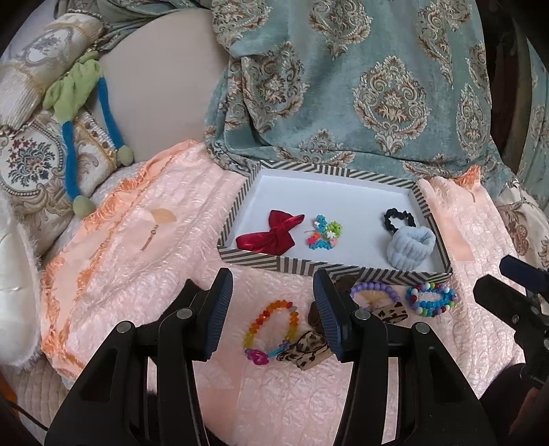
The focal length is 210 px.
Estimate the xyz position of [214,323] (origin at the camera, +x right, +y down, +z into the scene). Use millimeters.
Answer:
(-23, 40, 78)

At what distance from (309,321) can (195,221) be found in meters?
0.228

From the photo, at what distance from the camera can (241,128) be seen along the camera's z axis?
1.526 feet

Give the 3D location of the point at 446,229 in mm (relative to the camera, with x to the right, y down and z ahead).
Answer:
(334, 9, 302)

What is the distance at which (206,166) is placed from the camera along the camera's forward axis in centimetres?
47.4

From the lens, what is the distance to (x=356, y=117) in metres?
0.426

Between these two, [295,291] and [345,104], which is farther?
[345,104]

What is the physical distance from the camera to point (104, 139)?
51.7cm

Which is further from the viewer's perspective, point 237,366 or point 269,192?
point 269,192

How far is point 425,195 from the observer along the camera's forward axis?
355 millimetres

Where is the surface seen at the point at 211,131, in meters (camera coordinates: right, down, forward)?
(-0.146, -0.226, 0.465)

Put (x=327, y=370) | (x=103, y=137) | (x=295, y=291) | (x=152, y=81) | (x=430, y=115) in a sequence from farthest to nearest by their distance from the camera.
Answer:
1. (x=103, y=137)
2. (x=152, y=81)
3. (x=430, y=115)
4. (x=295, y=291)
5. (x=327, y=370)

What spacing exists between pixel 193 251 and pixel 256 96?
362 mm

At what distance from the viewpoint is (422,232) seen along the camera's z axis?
0.825 ft

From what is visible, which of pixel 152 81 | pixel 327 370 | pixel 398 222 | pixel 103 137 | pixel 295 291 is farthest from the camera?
pixel 103 137

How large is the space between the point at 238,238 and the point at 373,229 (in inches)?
8.39

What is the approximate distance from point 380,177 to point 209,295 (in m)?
0.395

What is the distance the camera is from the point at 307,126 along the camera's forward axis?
468mm

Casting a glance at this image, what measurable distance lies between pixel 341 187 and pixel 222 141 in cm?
29.3

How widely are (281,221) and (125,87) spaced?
2.276 feet

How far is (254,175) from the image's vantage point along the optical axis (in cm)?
38.5

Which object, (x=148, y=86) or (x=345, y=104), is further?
(x=148, y=86)

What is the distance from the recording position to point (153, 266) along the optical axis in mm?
254
